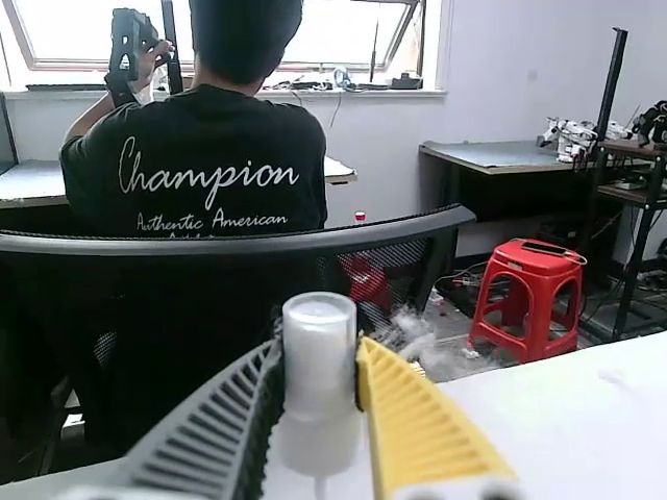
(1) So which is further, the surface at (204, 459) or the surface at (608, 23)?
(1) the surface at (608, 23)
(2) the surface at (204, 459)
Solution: (1)
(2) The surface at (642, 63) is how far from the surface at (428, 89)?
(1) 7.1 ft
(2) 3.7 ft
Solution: (2)
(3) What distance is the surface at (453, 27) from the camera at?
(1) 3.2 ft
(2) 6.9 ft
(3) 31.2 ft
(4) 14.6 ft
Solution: (2)
